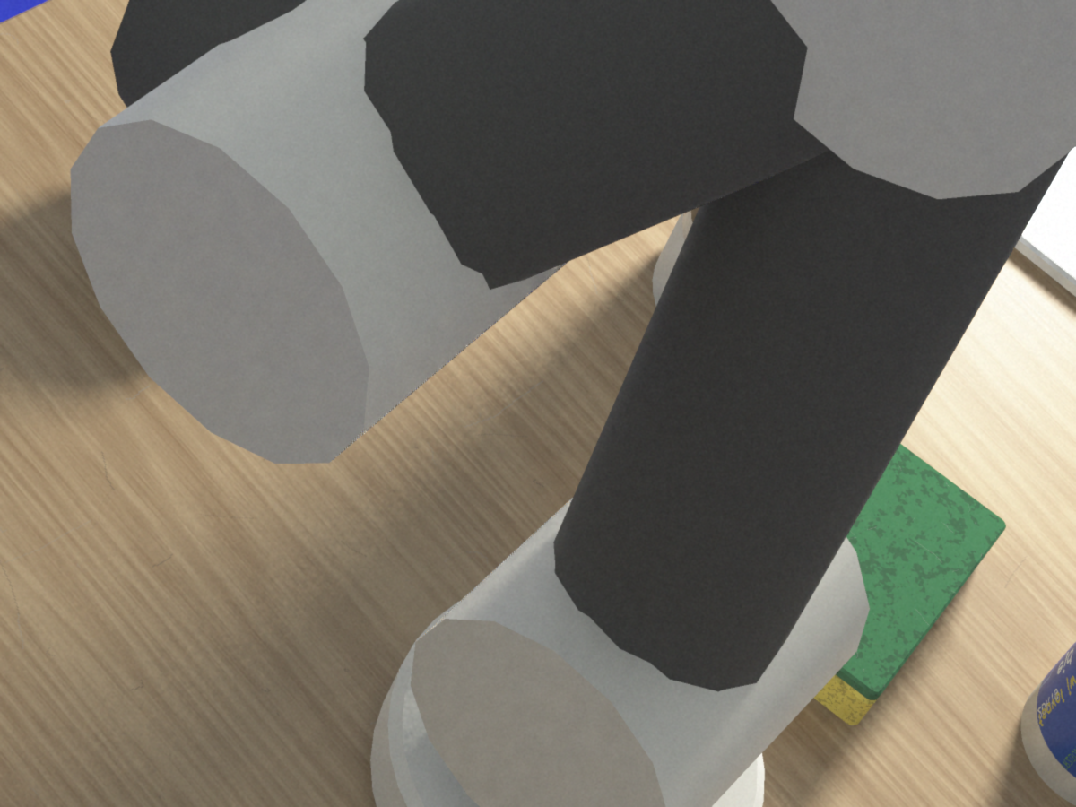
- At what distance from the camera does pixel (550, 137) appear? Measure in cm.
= 70.2
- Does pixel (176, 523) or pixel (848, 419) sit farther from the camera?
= pixel (176, 523)
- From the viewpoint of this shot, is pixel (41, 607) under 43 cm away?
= no
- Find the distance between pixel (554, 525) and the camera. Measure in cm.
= 93.2
